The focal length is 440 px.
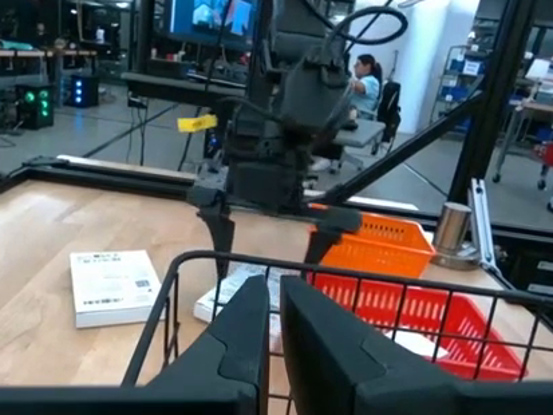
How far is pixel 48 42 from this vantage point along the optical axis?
3775 mm

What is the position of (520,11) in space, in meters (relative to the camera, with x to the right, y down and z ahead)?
(0.334, -0.271, 0.638)

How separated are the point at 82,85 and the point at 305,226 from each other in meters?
4.271

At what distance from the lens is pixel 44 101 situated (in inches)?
149.99

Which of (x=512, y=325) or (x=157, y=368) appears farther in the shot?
(x=512, y=325)

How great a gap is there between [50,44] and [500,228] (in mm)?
4190

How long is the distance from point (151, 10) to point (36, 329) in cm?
111.7

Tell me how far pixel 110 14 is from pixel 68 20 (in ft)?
1.282

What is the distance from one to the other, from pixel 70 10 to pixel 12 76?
841mm

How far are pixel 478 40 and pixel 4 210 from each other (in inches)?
175.35

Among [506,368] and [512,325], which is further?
[512,325]

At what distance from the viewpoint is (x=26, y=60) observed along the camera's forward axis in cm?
369.8

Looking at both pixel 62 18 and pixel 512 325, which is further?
pixel 62 18

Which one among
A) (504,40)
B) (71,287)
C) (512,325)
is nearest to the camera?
(71,287)

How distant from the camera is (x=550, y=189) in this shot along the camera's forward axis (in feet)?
13.702

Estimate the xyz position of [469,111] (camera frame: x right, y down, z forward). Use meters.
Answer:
(0.287, -0.144, 0.687)

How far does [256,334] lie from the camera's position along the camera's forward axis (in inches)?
2.89

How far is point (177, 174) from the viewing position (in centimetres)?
78.1

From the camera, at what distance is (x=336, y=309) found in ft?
0.276

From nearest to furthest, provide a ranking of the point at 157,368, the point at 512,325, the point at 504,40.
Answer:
the point at 157,368 < the point at 512,325 < the point at 504,40

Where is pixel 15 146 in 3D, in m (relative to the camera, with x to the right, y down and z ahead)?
(-2.078, -0.485, 3.236)

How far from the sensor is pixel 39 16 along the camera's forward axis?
365.9 centimetres

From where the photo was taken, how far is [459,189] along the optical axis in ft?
2.364
